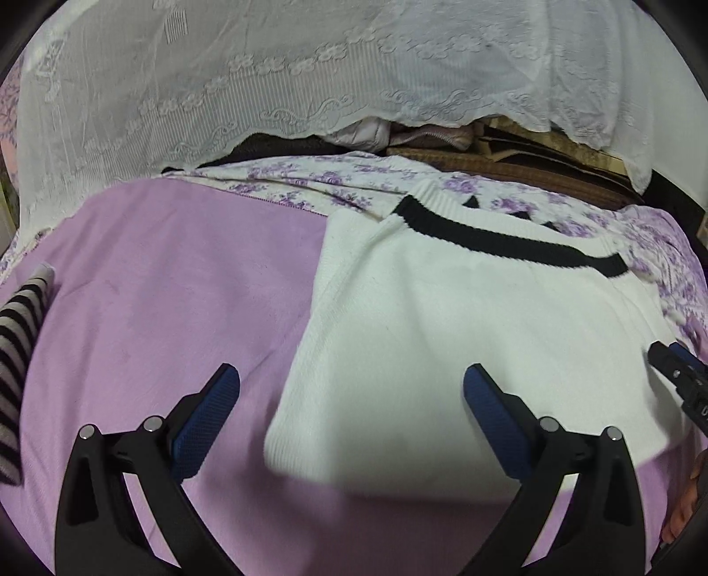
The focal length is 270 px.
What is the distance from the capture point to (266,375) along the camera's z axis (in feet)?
0.510

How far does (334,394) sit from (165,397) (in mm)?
114

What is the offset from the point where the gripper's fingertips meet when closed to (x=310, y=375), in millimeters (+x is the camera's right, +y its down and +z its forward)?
(-20, 8, 1)

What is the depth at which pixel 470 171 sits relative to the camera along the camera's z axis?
0.428m

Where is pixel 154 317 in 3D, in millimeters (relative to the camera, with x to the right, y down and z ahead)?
(-165, 22, 185)

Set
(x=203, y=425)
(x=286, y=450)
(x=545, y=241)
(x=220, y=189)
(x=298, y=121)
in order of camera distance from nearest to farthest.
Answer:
(x=203, y=425) → (x=286, y=450) → (x=545, y=241) → (x=220, y=189) → (x=298, y=121)

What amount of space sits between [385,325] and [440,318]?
3.7 centimetres

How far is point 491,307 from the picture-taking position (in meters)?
0.170

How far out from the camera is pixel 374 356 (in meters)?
0.142

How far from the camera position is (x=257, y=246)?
0.250 metres

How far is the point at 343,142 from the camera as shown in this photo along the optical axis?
443 millimetres

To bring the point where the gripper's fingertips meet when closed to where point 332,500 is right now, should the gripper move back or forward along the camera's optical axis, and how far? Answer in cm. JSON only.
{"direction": "back", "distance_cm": 3.1}

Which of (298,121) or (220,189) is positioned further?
(298,121)

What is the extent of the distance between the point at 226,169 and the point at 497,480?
19.72 inches

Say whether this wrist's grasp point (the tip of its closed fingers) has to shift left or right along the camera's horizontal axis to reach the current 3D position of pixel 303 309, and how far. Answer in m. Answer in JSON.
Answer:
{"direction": "left", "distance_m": 0.034}

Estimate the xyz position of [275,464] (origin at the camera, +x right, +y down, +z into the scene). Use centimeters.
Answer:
(-3.6, 8.3, 10.8)

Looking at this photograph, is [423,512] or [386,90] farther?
[386,90]

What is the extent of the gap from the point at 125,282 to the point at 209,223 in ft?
0.394

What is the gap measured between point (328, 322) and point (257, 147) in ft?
1.514

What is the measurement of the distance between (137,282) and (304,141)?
0.390m

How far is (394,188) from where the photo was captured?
0.290 meters

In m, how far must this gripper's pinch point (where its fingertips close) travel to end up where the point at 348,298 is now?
0.049

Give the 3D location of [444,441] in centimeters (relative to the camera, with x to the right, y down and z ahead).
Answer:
(4.1, 6.7, 10.2)

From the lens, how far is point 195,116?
39.9 cm

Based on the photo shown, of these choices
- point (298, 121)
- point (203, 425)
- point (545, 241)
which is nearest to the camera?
point (203, 425)

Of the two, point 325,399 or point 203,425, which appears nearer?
point 203,425

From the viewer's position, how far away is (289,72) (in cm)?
36.1
